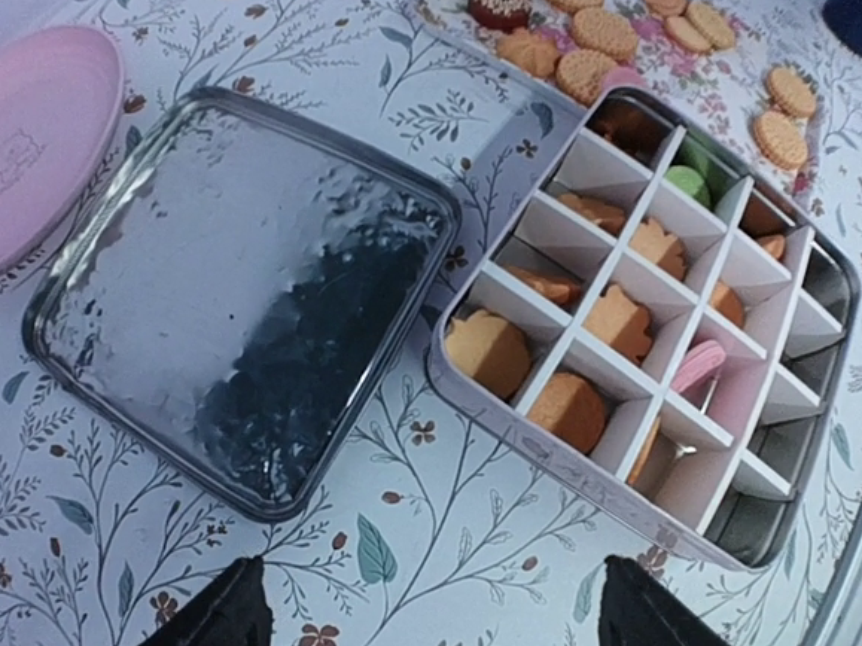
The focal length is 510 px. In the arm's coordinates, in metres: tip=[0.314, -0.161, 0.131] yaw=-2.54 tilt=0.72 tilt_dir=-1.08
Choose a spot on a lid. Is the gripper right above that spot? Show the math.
Lid: pixel (231, 301)
Going straight down, the gripper lands at: (408, 523)
Error right in the image ≈ -0.087 m
Error up in the image ≈ 0.101 m
Image right, in the arm's axes = (cos(yaw), sin(yaw)) = (cos(-2.54), sin(-2.54)) = (-0.824, -0.566)
Image up, in the arm's axes = (-sin(yaw), cos(yaw)) = (0.566, -0.824)
Move = error right × image right + error up × image up = -0.087 × (-0.824, -0.566) + 0.101 × (0.566, -0.824) = (0.129, -0.034) m
Target = tip + move = (0.314, -0.161) + (0.129, -0.034) = (0.443, -0.195) m
Distance to move = √(0.129² + (-0.034)²) = 0.133 m
Lined up (within 0.02 m)? 0.133 ≥ 0.02, so no
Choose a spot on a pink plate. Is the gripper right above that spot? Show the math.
Pink plate: pixel (42, 103)
Going straight down, the gripper lands at: (408, 523)
Error right in the image ≈ -0.258 m
Error up in the image ≈ 0.243 m
Image right, in the arm's axes = (cos(yaw), sin(yaw)) = (cos(-2.54), sin(-2.54)) = (-0.824, -0.566)
Image up, in the arm's axes = (-sin(yaw), cos(yaw)) = (0.566, -0.824)
Move = error right × image right + error up × image up = -0.258 × (-0.824, -0.566) + 0.243 × (0.566, -0.824) = (0.350, -0.054) m
Target = tip + move = (0.314, -0.161) + (0.350, -0.054) = (0.664, -0.215) m
Distance to move = √(0.350² + (-0.054)²) = 0.354 m
Lined up (within 0.02 m)? 0.354 ≥ 0.02, so no
